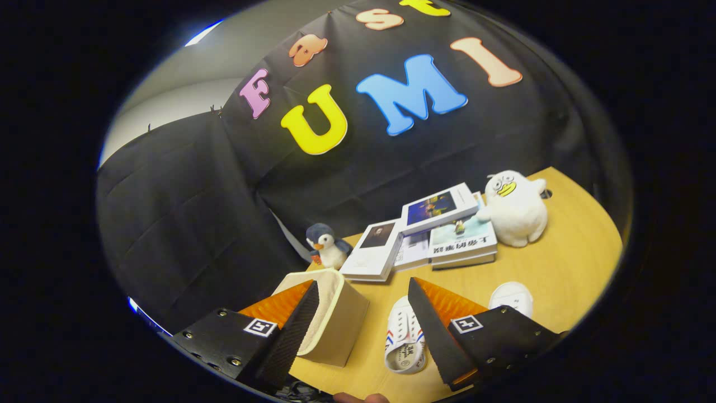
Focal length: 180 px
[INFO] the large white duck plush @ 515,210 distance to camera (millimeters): 296
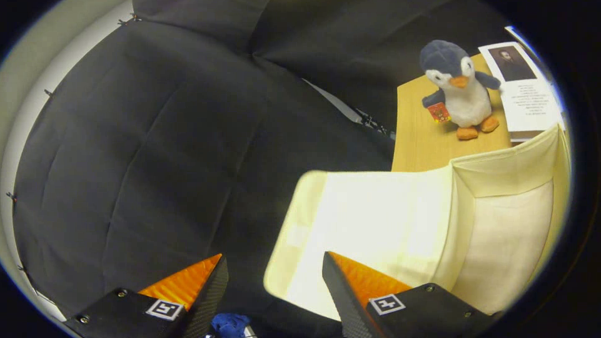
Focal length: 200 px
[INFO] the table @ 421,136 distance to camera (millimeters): 468
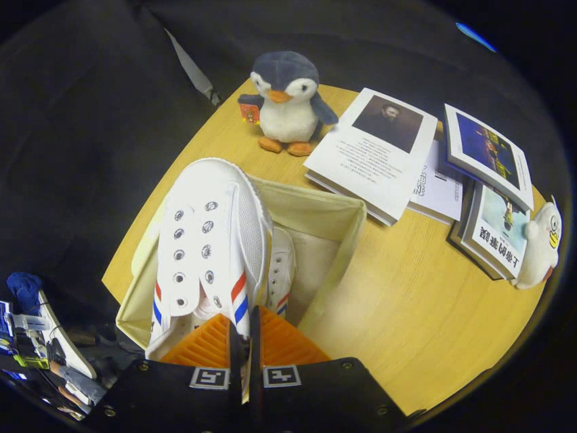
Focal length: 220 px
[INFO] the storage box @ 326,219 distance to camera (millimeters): 262
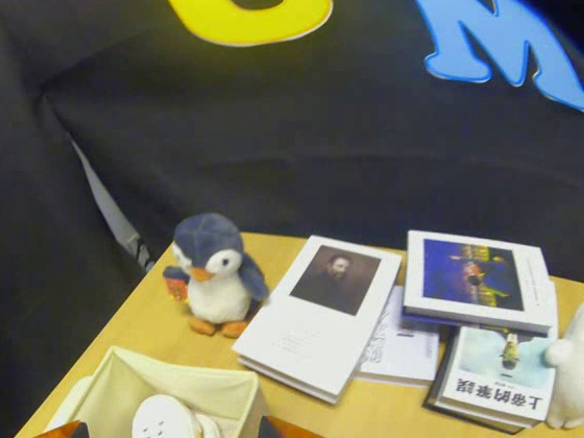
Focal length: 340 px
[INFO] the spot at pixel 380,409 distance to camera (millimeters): 383
